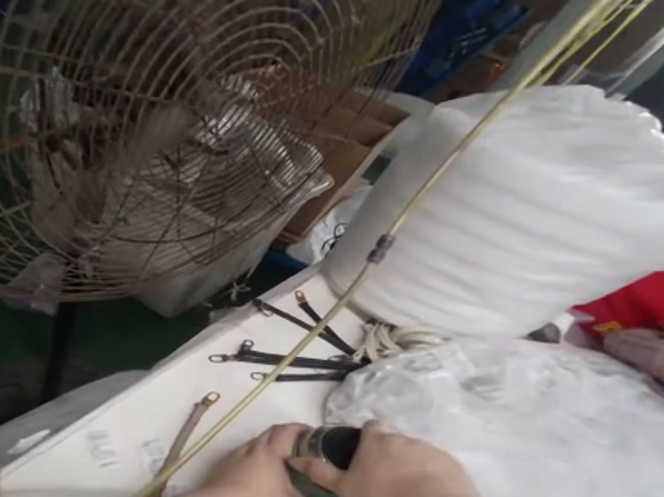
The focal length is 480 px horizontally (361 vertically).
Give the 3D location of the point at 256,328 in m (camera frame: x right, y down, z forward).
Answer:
(-0.109, 0.153, 0.691)

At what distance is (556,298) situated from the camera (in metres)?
0.703

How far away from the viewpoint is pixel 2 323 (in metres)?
1.088

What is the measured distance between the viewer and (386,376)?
61.5cm

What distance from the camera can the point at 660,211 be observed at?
581 mm

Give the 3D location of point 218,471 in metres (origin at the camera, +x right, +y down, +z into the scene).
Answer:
(-0.098, 0.267, 0.396)

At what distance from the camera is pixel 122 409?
480 millimetres

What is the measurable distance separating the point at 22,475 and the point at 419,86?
12.477 feet

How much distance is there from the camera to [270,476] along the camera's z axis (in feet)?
1.290

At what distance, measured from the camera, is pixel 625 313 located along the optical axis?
0.899 meters

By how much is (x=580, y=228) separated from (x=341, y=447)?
1.281 feet

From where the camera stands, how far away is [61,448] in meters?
0.405

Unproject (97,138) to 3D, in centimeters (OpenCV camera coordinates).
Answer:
(-26.3, -16.7, 52.3)

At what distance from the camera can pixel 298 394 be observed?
63.4 cm
